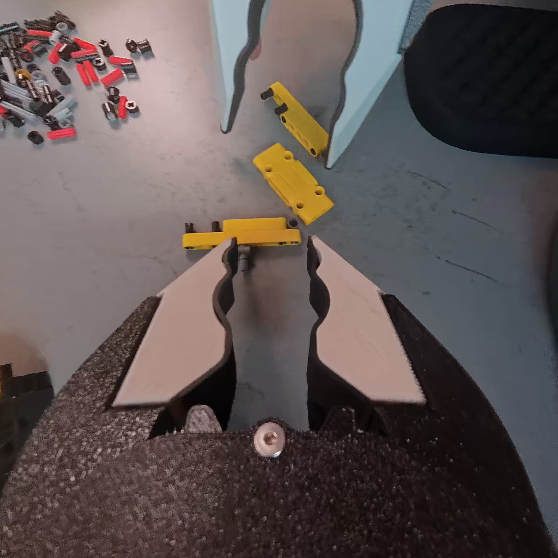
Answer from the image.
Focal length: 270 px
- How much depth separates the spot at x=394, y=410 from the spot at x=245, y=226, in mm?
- 100 millimeters
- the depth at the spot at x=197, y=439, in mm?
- 53 millimeters
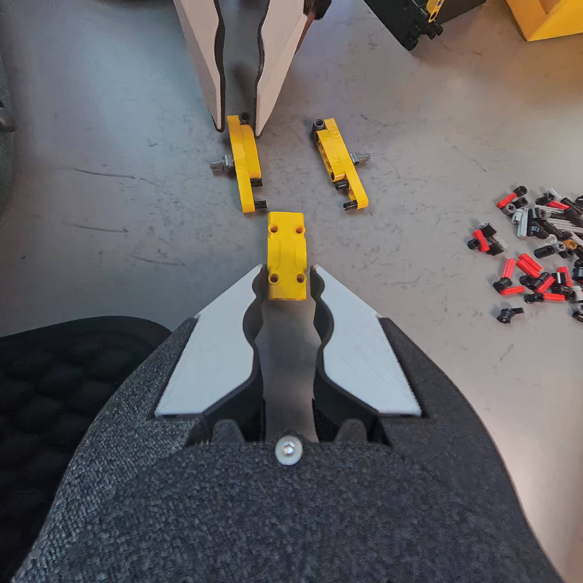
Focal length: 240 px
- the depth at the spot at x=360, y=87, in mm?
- 192 millimeters
